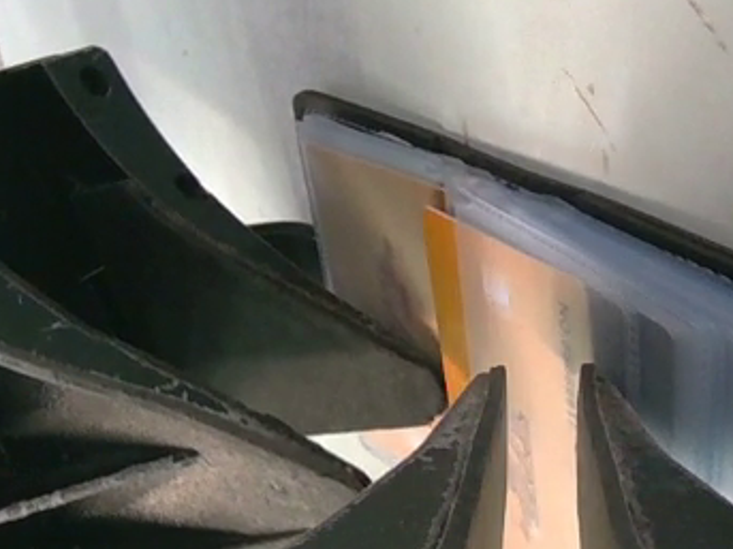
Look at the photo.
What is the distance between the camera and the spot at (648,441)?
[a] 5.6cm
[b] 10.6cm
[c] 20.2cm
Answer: [b] 10.6cm
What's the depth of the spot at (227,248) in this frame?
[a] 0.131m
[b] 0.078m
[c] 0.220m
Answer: [c] 0.220m
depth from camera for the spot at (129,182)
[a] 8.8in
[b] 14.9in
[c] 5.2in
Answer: [a] 8.8in
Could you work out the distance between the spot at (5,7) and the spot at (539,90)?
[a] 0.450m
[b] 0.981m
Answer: [a] 0.450m
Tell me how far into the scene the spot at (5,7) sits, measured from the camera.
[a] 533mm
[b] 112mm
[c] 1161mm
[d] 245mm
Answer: [a] 533mm
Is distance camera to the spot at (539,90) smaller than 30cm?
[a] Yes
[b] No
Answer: [a] Yes
